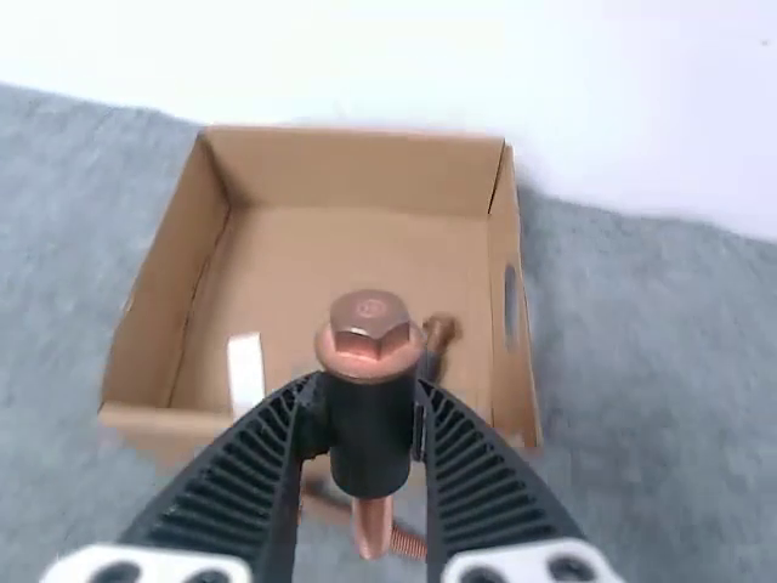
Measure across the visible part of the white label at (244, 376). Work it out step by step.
True size ≈ 2.0 cm
Edges: (229, 377), (264, 375)
Apparent size = √((264 - 229)² + (377 - 375)²) = 35 px
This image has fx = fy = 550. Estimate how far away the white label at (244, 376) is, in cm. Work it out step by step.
Depth = focal length · true size / apparent size = 550 · 2.0 / 35 = 31.4 cm
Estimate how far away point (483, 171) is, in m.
0.349
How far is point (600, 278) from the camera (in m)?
0.364
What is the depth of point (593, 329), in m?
0.342
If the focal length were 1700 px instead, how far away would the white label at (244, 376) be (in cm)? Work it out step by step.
Depth = focal length · true size / apparent size = 1700 · 2.0 / 35 = 97.1 cm
